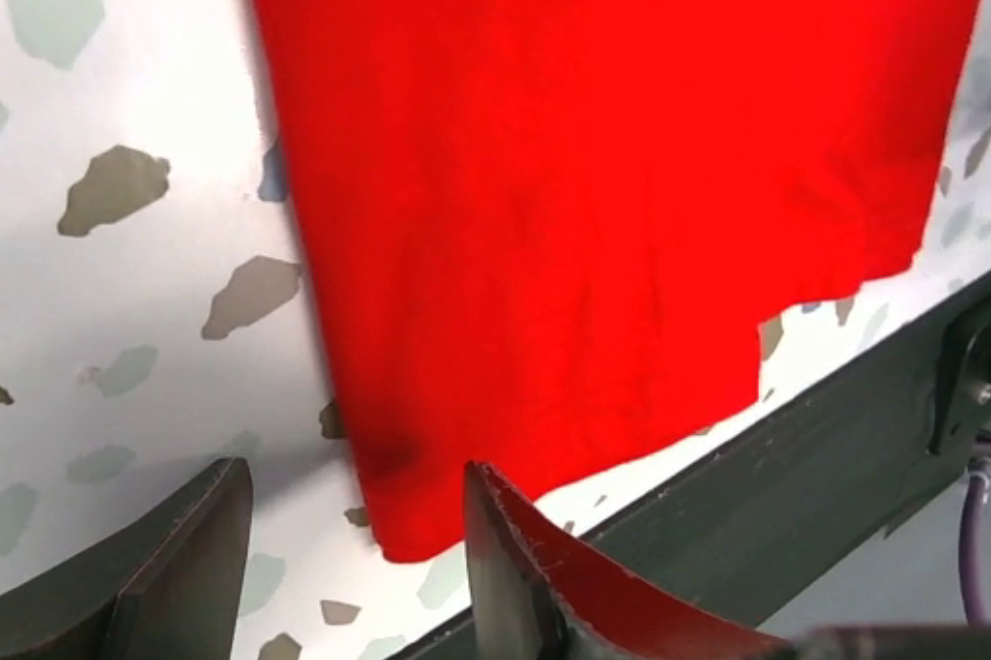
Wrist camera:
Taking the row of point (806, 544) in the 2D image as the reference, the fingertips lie above it.
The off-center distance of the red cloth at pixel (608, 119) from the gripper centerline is 0.053 metres right.
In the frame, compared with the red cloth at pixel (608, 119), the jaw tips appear lower.
